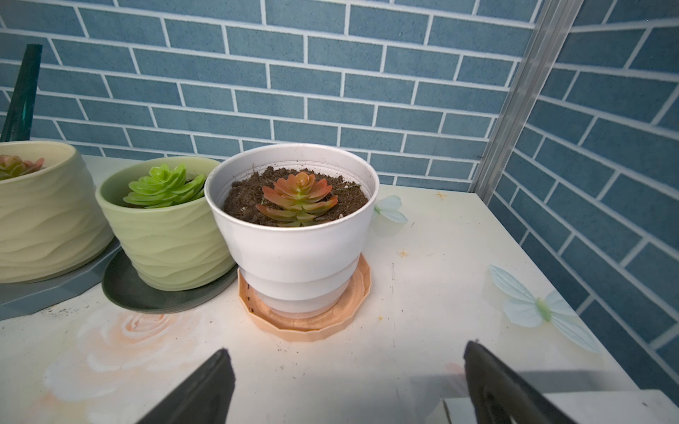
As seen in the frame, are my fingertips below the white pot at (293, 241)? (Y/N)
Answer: Y.
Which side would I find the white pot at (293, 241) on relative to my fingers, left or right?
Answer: Left.
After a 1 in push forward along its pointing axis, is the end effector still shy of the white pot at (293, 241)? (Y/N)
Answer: Y.
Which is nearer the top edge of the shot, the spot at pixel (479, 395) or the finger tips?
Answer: The finger tips.
